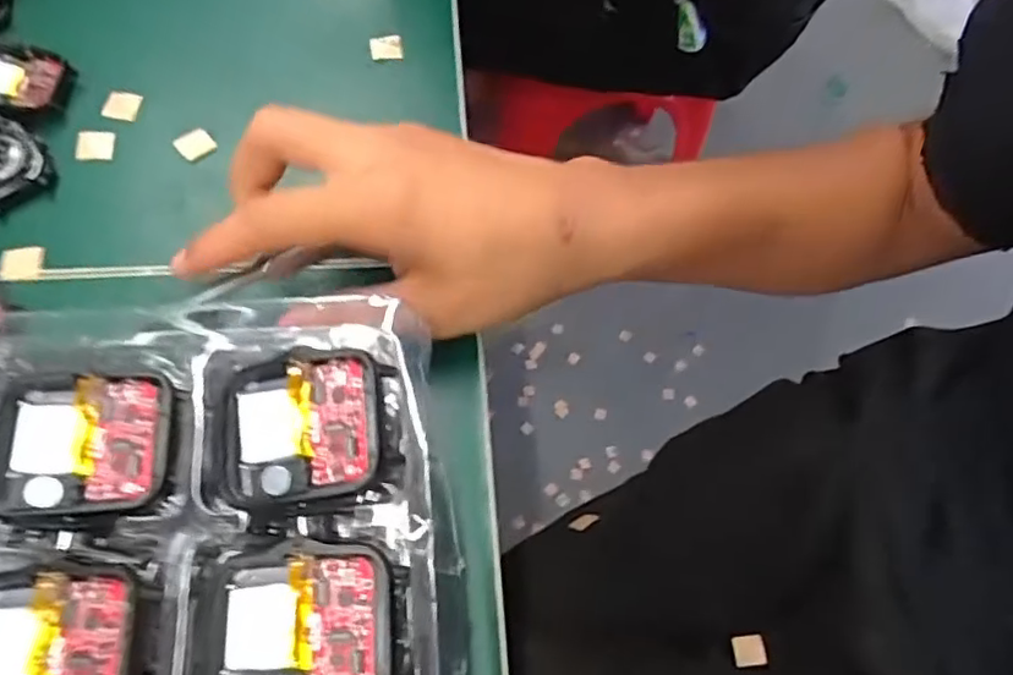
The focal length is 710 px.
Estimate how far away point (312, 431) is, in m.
0.17
